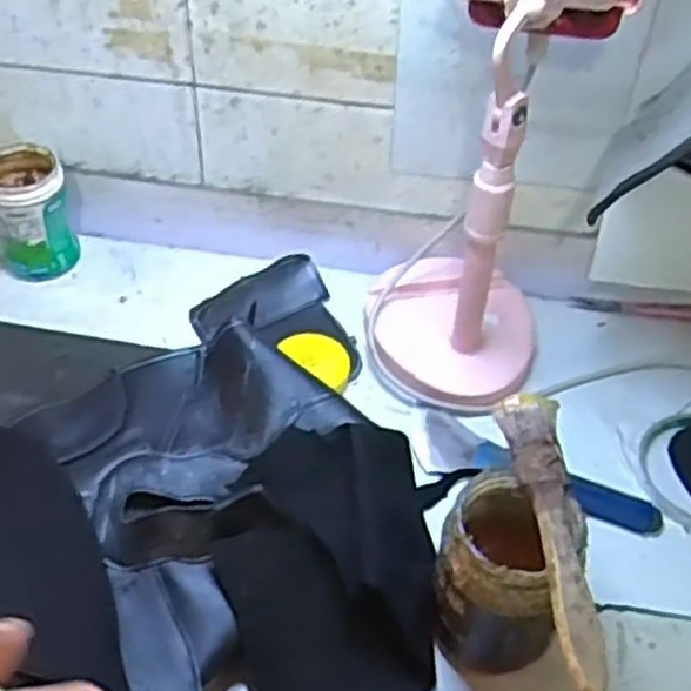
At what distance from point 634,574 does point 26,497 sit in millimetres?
321

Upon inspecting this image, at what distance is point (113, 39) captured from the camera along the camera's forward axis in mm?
590

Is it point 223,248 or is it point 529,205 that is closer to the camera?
point 529,205

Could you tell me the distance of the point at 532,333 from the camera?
61.0cm

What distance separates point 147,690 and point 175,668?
16 mm

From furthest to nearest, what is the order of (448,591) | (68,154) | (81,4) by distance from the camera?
(68,154)
(81,4)
(448,591)

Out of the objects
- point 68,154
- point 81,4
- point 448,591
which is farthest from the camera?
point 68,154

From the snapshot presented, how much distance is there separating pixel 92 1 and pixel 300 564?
0.369 metres

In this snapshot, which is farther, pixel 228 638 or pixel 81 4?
pixel 81 4

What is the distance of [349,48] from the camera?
1.844 feet

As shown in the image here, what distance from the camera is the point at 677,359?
0.603m

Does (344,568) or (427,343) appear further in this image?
(427,343)

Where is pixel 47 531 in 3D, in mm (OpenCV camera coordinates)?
(-144, 90, 444)

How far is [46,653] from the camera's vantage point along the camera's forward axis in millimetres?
404

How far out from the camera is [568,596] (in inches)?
14.60

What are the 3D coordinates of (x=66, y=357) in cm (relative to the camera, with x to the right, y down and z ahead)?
(-17.0, 0.8, 55.8)

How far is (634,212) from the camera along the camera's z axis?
23.85 inches

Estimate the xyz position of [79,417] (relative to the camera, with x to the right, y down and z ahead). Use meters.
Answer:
(-0.152, 0.041, 0.524)

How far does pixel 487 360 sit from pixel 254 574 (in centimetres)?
21.1

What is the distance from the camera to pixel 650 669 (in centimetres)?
45.8

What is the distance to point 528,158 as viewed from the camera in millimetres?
597

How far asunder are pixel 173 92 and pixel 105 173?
3.50 inches

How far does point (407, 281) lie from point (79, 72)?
259mm
